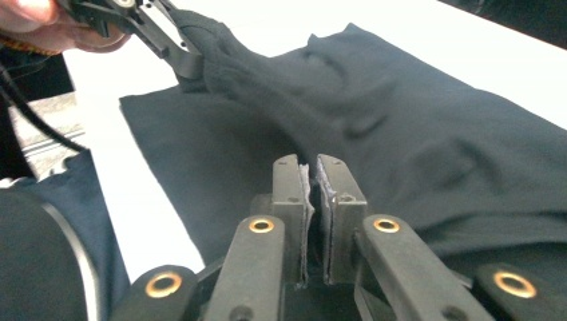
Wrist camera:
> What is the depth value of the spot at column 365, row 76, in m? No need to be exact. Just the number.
0.32
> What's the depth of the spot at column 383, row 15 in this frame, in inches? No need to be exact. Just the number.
17
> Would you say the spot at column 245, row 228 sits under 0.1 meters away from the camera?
yes
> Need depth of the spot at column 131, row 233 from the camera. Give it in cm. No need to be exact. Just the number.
19
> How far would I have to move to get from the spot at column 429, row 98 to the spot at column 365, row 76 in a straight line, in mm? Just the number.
69
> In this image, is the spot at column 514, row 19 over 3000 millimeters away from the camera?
no
